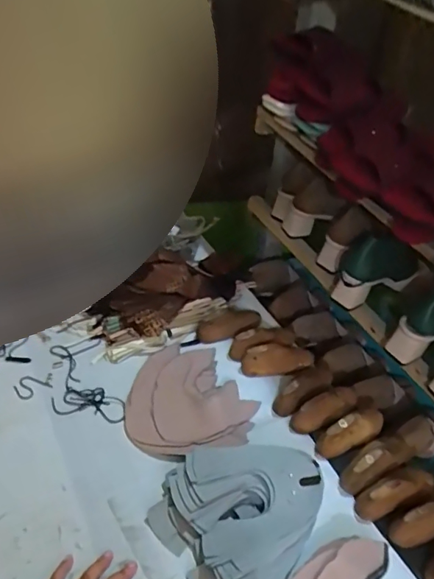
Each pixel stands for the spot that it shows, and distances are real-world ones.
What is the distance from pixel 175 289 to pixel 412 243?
0.424 meters

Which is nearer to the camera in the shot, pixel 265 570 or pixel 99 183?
pixel 265 570

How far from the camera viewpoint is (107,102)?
96.7 cm

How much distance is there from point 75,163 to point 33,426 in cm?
59.5

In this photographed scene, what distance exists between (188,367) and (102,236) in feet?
2.010

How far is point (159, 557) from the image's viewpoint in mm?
605

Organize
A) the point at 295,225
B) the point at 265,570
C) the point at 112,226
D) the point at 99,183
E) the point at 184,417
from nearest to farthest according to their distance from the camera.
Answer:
the point at 265,570
the point at 184,417
the point at 295,225
the point at 99,183
the point at 112,226

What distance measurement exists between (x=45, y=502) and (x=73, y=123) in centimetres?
72.0

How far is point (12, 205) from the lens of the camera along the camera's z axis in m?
1.055

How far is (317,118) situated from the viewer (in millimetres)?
812

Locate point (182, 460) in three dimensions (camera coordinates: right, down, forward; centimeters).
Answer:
(-5.1, 25.2, 69.2)

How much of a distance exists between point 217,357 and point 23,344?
0.347 meters

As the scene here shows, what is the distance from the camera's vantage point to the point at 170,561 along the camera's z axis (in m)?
0.601

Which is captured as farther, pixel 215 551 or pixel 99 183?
pixel 99 183

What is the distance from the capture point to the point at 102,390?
0.796 metres

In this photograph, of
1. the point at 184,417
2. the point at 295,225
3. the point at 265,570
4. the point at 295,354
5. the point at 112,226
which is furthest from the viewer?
the point at 112,226

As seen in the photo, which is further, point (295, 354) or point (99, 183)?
point (99, 183)

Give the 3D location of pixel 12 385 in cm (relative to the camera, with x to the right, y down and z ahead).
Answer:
(-34.3, 16.1, 78.8)

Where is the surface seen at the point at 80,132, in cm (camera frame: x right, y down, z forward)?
(-29.0, -33.1, 103.2)

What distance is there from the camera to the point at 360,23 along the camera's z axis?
1.120 meters

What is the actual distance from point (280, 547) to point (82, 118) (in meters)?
0.846

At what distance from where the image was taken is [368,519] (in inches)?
26.03

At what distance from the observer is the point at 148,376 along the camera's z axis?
0.825 m
